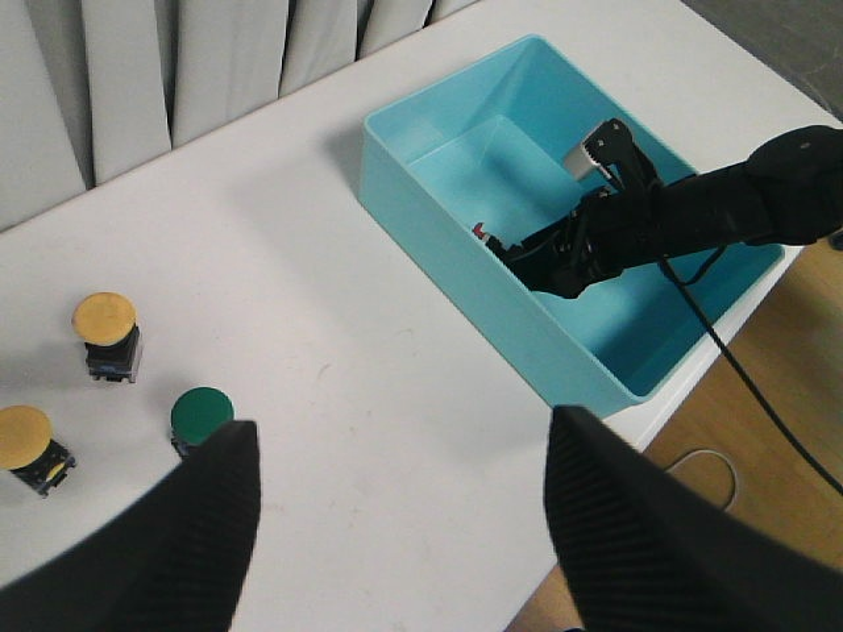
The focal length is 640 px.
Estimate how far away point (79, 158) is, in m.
0.54
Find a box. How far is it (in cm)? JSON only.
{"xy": [466, 152], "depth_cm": 67.8}
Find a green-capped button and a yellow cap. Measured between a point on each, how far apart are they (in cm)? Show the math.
Green-capped button: at (203, 408), depth ≈ 42.7 cm
Yellow cap: at (103, 316), depth ≈ 43.8 cm
Gap in the image plane ≈ 9.3 cm
Depth gap = 43.8 - 42.7 = 1.1 cm
Straight-line distance = sqrt(gap in the image plane^2 + depth gap^2) = sqrt(9.3^2 + 1.1^2) = 9.4 cm
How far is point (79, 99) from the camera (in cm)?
48.7
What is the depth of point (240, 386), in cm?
51.6
